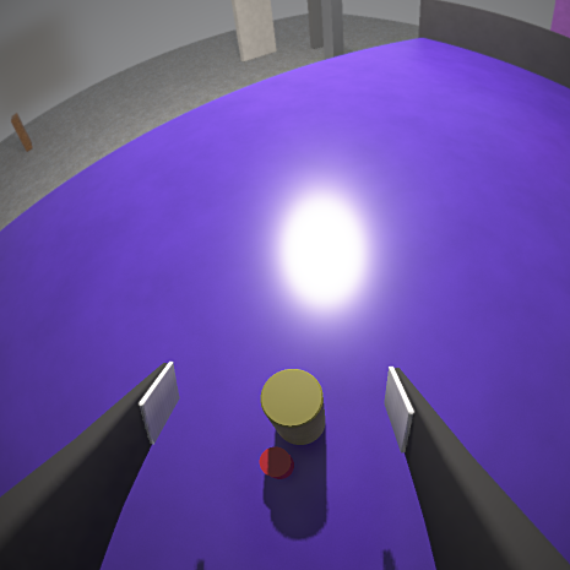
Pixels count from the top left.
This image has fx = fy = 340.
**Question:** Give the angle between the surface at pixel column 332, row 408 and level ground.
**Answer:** 0 degrees

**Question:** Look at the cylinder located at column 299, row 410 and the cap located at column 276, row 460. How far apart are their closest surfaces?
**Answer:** 0.6 cm

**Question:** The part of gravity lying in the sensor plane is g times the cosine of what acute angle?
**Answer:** 52 degrees

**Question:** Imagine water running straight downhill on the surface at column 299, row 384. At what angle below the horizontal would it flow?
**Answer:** 0 degrees

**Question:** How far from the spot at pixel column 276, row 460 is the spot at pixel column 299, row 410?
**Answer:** 3.8 cm

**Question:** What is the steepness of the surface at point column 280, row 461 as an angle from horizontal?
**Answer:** 0 degrees

